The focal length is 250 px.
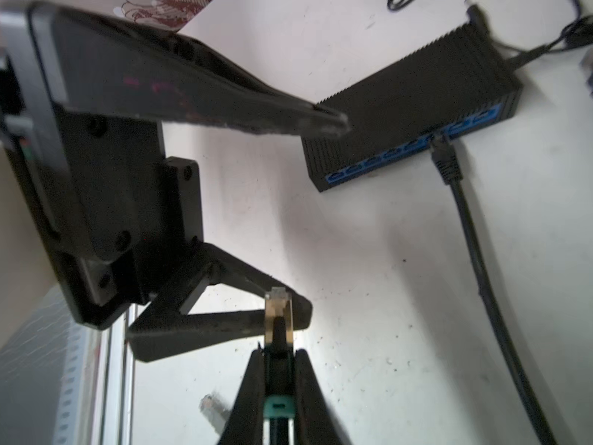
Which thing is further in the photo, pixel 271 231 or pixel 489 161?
pixel 271 231

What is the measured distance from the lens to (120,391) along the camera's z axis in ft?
0.821

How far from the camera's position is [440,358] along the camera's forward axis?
0.515ft

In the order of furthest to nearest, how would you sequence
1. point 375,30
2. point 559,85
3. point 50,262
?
1. point 375,30
2. point 559,85
3. point 50,262

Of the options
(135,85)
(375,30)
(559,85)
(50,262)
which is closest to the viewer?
(135,85)

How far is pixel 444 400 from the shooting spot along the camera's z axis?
0.494ft

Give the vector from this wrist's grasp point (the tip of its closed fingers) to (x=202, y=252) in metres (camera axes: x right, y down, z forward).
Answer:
(-0.049, -0.032, 0.053)

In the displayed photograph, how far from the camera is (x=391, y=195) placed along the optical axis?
0.196m

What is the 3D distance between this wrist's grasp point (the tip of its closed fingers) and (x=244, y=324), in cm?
2.2

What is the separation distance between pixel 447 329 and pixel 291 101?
0.513 feet

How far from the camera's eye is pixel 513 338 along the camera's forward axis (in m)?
0.148

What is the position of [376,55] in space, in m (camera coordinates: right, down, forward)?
(0.075, -0.149, 0.241)

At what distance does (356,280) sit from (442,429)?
89 mm

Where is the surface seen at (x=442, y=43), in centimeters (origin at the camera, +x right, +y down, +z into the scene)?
(10.4, -12.1, 18.6)

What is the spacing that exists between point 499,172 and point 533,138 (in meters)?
0.028

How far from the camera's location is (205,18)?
409mm

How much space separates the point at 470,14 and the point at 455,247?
0.584ft

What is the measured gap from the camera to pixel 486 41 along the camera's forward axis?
173 millimetres

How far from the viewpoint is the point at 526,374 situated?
0.464 feet

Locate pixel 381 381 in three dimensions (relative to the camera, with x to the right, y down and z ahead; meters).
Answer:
(0.053, 0.095, 0.165)

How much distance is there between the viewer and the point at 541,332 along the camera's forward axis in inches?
5.67

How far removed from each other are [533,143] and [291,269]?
18.2cm

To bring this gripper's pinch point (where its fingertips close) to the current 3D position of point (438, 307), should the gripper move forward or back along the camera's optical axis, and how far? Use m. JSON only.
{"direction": "forward", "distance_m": 0.070}

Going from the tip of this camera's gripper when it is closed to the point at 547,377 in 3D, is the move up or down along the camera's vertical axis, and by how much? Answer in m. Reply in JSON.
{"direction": "down", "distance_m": 0.025}

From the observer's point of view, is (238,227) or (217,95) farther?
(238,227)

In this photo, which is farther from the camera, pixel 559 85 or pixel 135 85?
pixel 559 85
